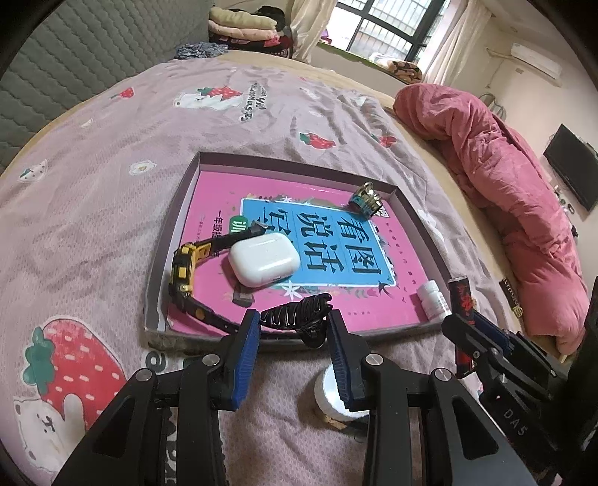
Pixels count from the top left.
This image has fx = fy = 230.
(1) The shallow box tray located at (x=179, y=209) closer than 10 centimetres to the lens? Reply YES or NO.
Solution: NO
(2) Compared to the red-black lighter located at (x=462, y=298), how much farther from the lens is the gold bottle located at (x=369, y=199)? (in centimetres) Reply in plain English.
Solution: Just about 13.9 centimetres.
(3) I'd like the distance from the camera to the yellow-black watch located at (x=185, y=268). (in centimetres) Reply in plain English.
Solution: I'd estimate 13.9 centimetres.
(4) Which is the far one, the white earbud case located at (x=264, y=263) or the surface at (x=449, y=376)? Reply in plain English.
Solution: It would be the white earbud case located at (x=264, y=263).
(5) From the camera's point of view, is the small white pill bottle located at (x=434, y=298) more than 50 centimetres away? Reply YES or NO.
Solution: NO
